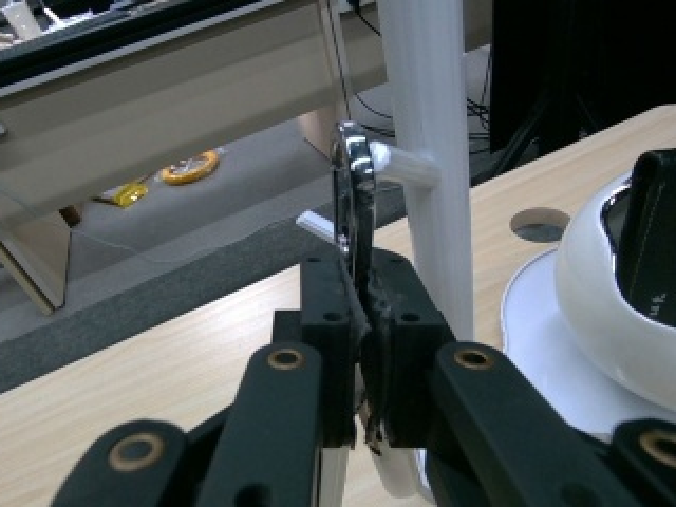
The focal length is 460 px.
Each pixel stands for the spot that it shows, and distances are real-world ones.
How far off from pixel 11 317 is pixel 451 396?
5.916 feet

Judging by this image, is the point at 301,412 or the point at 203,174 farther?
the point at 203,174

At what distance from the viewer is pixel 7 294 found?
62.37 inches

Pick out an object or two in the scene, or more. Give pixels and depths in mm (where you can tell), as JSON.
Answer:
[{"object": "white bowl", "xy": [630, 341], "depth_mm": 208}, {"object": "thin shiny metal ring", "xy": [353, 195]}]

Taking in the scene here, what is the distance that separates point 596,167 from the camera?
452mm

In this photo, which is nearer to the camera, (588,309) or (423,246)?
(423,246)

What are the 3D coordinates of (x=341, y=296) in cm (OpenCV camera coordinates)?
(0.0, 0.8, 9.0)

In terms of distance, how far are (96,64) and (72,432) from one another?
998 millimetres

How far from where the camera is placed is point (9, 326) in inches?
56.77

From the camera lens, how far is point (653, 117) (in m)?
0.51

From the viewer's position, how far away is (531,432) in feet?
0.19

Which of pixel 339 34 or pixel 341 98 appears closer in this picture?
pixel 339 34

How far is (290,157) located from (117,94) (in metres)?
1.14

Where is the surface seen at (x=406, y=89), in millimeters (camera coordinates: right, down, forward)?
(18, -43, 121)

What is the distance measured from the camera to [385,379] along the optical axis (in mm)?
83

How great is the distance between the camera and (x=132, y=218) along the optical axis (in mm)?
2000

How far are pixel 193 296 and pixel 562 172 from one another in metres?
1.27

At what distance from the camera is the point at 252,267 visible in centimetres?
158.0
